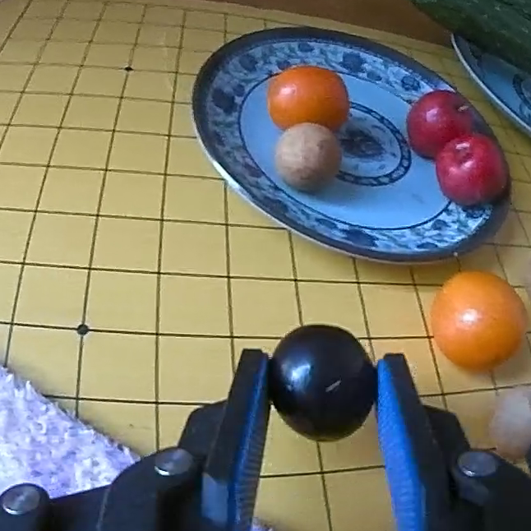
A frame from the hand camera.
The direct distance between the small brown fruit at (308, 155) and the yellow grid board at (57, 196) works out to 9.4 centimeters.
Seen from the camera, the dark round fruit at (322, 374) lies at a depth of 11.1 centimeters.
The real width of the small brown fruit at (308, 155) is roughly 2.5 centimeters.
Straight-line distance, the dark round fruit at (322, 374) to the blue-patterned plate at (386, 207): 10.8 centimeters.
The range from the camera to the blue-patterned plate at (386, 207) is 20.6 centimeters.
